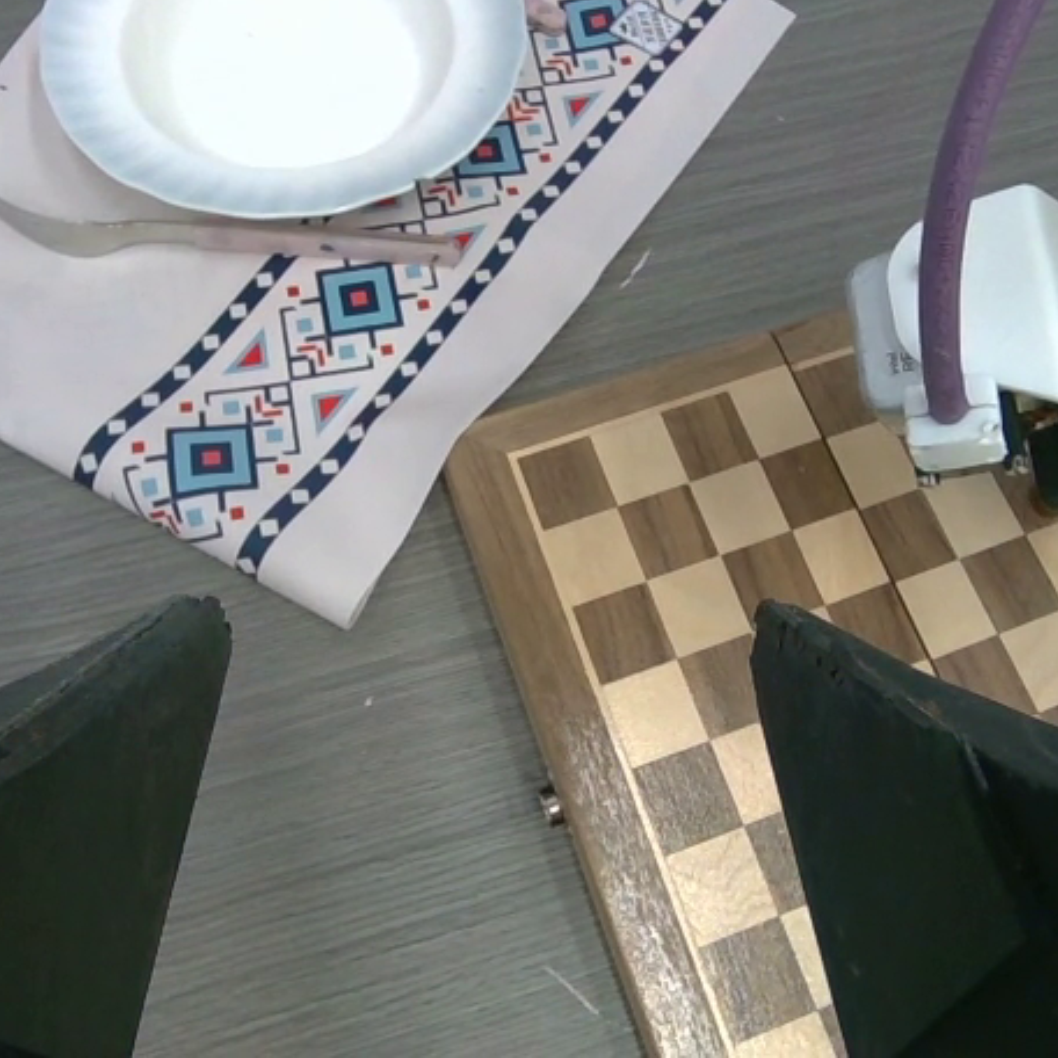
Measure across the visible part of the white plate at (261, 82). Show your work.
Real size ~ 19.7 cm
Edges: (42, 81), (516, 81)
Size in the image = 516 - 42 = 474 px
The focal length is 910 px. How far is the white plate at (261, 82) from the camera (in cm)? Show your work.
Distance = focal length * real size / size in the image = 910 * 19.7 / 474 = 37.8 cm
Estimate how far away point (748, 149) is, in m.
0.428
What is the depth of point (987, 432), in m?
0.189
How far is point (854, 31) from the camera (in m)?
0.452
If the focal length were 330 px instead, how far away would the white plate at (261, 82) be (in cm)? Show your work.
Distance = focal length * real size / size in the image = 330 * 19.7 / 474 = 13.7 cm
